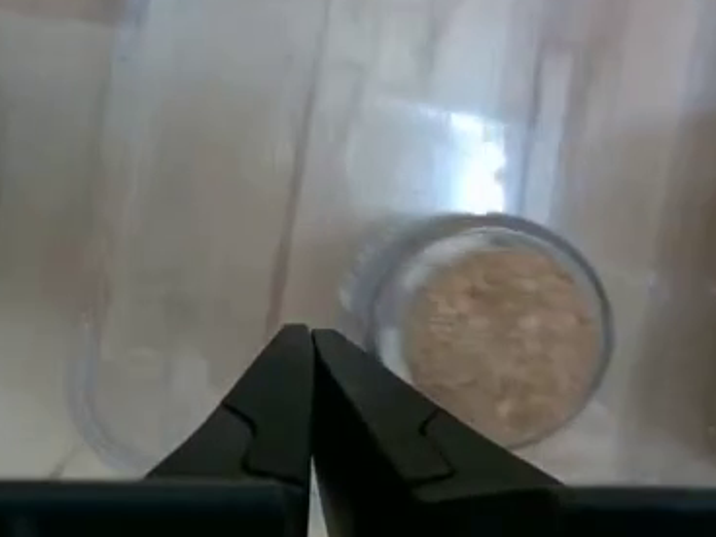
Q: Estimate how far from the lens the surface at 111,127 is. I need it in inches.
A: About 5.9 inches.
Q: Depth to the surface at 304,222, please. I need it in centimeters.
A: Roughly 15.8 centimeters.
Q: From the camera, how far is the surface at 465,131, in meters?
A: The depth is 0.161 meters.
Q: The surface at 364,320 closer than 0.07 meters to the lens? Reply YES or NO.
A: NO.
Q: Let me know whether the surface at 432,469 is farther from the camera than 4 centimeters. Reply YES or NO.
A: YES.
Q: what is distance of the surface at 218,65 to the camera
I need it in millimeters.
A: Somewhere near 153 millimeters.
